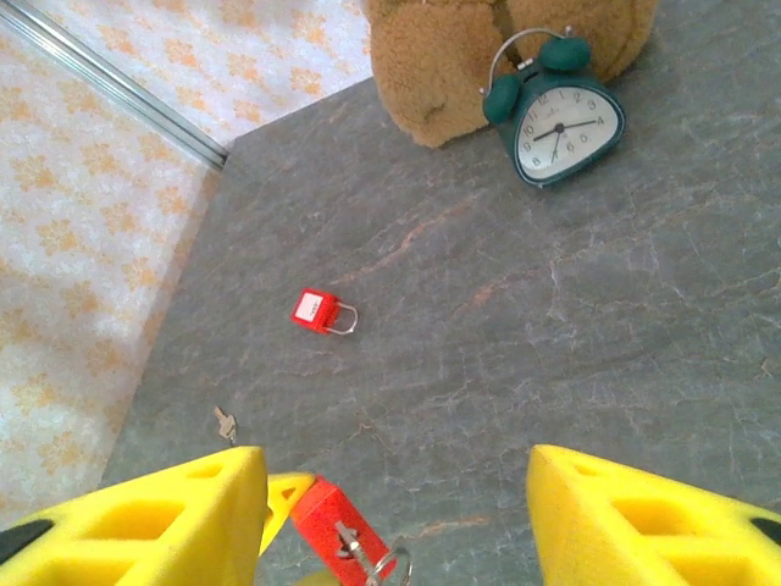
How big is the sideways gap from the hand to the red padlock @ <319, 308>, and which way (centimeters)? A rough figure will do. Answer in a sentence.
For the fingers to line up with the red padlock @ <319, 308>, the hand should shift 8cm to the left.
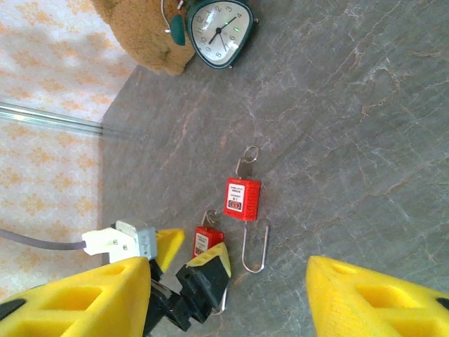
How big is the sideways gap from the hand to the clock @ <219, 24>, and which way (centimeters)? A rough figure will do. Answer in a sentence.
For the fingers to line up with the clock @ <219, 24>, the hand should shift 1cm to the left.
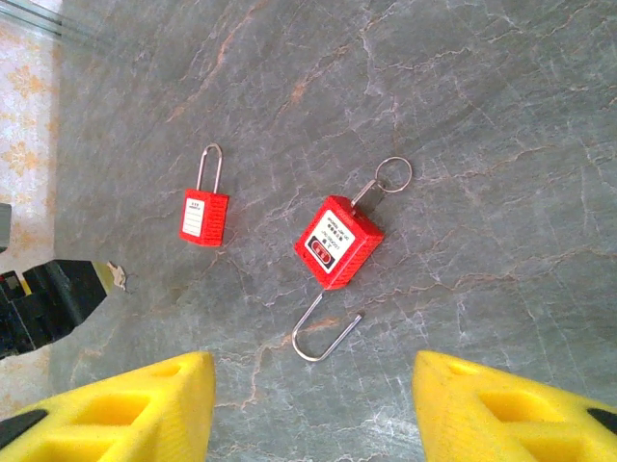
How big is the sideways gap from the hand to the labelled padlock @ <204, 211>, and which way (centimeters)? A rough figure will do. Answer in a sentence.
For the fingers to line up with the labelled padlock @ <204, 211>, the hand should shift 9cm to the left.
